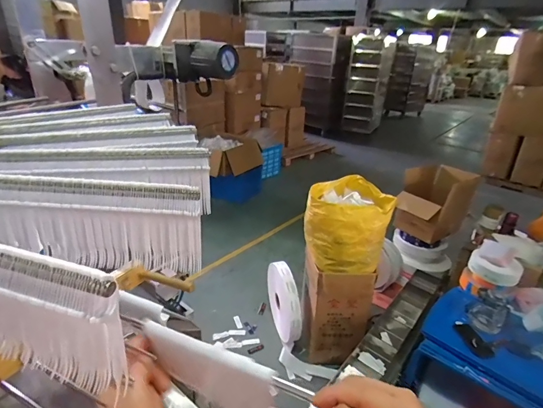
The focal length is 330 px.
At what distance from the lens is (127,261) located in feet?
0.904

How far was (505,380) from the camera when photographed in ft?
3.776

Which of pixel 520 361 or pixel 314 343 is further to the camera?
pixel 314 343

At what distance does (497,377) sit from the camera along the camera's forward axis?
1.159 m

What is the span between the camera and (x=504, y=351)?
1282mm

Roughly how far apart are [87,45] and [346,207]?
99.5 centimetres

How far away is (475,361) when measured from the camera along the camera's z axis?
121.2 cm

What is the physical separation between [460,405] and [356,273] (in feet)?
2.003

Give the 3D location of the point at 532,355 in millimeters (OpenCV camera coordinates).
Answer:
(981, 571, 1245)

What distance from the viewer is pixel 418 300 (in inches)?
63.98

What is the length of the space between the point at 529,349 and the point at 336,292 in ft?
2.450

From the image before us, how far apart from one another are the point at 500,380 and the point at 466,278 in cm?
56.1

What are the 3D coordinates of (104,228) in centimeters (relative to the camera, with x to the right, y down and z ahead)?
(-13.5, 2.0, 26.7)

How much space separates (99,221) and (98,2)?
0.515 m

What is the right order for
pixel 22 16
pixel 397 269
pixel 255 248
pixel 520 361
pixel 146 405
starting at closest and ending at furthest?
pixel 146 405 < pixel 22 16 < pixel 520 361 < pixel 397 269 < pixel 255 248

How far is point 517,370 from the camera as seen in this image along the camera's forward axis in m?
1.215

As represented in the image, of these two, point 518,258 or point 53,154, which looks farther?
point 518,258

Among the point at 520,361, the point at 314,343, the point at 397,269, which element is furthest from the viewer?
the point at 397,269

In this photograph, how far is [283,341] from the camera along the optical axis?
172.0 cm

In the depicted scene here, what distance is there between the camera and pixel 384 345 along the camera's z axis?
1.377 m

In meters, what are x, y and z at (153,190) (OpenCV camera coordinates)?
(-0.090, -0.010, 0.252)

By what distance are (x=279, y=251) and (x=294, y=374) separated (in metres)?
0.959
